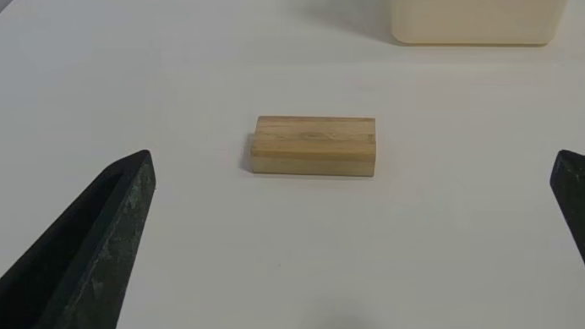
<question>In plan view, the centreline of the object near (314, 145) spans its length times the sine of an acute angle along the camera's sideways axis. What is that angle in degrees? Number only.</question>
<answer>80</answer>
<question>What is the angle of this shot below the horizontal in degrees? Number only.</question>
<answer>40</answer>
